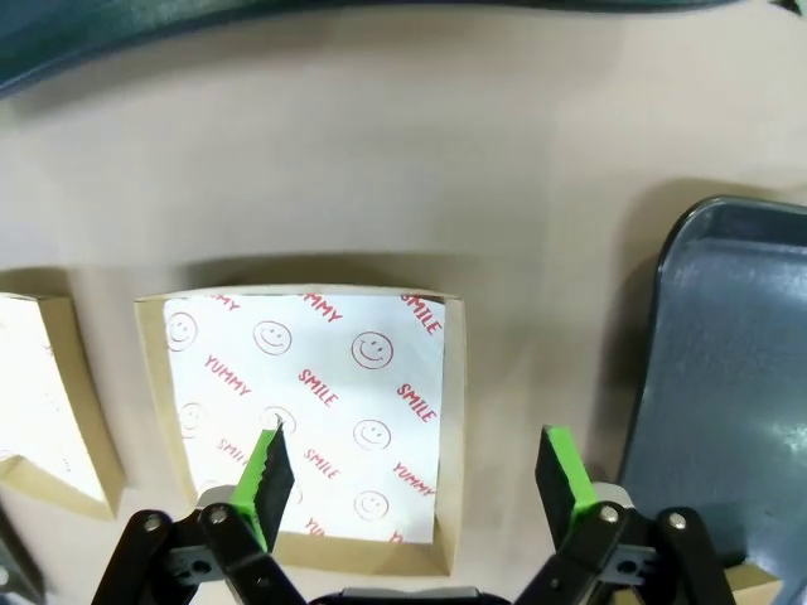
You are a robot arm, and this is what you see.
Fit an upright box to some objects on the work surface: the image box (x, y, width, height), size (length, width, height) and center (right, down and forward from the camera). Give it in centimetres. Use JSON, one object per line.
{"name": "cardboard box", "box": [135, 285, 330, 290], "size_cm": [15.3, 13.9, 2.7], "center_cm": [-4.2, 6.8, 19.9]}

